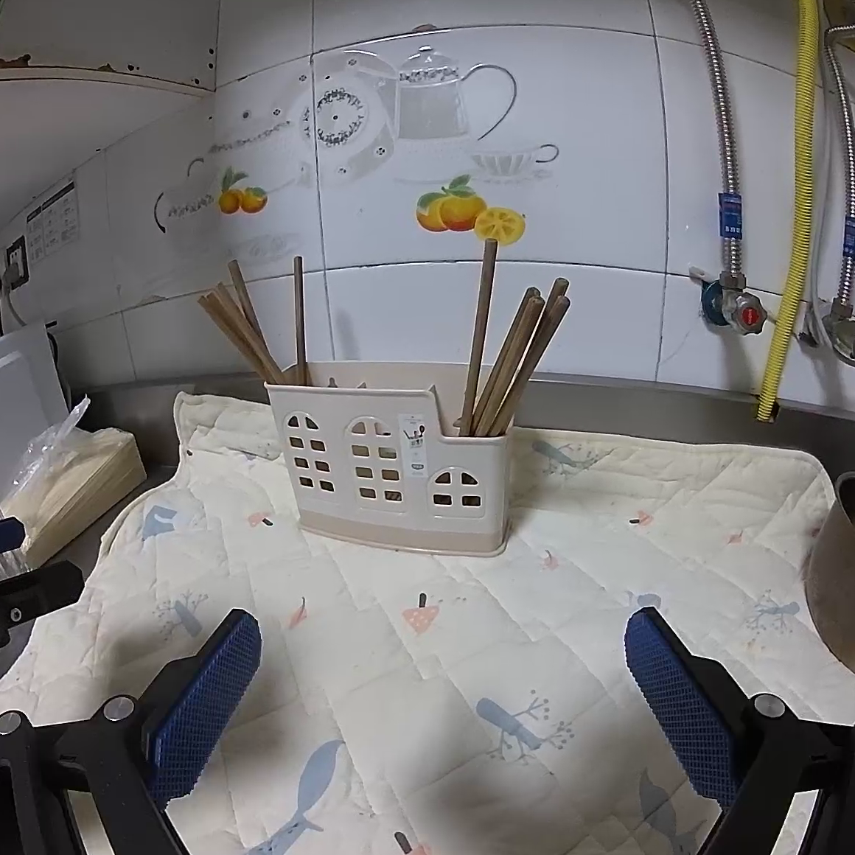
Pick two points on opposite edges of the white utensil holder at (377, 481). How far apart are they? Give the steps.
Actual span ≈ 15.5 cm
Edge pixels: (385, 546), (389, 362)
Span in the image = √((389 - 385)² + (546 - 362)²) = 184 px
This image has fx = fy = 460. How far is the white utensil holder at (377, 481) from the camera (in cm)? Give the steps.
Distance = focal length · actual span / span in the image = 460 · 15.5 / 184 = 38.8 cm
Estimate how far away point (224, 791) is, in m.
0.194
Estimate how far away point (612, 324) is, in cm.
38.4
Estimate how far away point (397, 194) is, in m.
0.360
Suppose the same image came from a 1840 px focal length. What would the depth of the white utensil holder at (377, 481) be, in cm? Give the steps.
Distance = focal length · actual span / span in the image = 1840 · 15.5 / 184 = 155.0 cm
